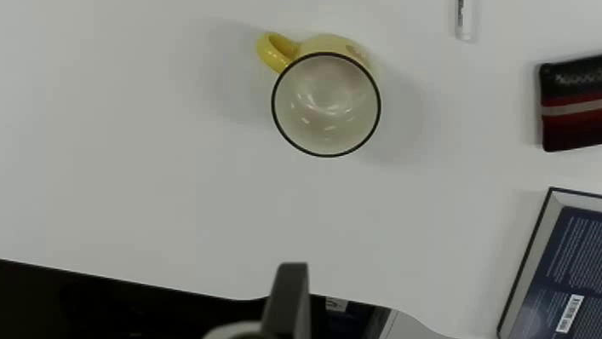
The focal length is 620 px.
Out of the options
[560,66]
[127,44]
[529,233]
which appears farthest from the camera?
[529,233]

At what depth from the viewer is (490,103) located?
0.621 metres

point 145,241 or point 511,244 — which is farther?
point 145,241

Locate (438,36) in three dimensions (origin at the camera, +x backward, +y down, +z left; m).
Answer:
(-0.599, -0.128, -0.132)

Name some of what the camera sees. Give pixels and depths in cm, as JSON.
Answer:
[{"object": "cup", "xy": [328, 106], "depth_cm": 60.5}]

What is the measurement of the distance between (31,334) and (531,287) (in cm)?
79.0

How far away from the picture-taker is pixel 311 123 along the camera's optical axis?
1.950ft

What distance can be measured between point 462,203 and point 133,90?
1.196 feet

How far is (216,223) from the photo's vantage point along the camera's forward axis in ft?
2.357

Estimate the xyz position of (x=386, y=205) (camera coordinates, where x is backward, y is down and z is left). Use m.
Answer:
(-0.685, 0.040, -0.095)

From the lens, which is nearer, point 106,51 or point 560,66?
point 560,66

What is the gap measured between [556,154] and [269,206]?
315 millimetres

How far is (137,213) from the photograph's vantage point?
0.723 metres

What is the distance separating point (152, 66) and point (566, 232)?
0.453 meters

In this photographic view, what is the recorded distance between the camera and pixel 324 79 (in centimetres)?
60.2

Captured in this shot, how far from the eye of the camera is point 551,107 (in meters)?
0.596

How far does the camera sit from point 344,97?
600mm

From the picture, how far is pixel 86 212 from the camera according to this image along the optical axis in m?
0.729
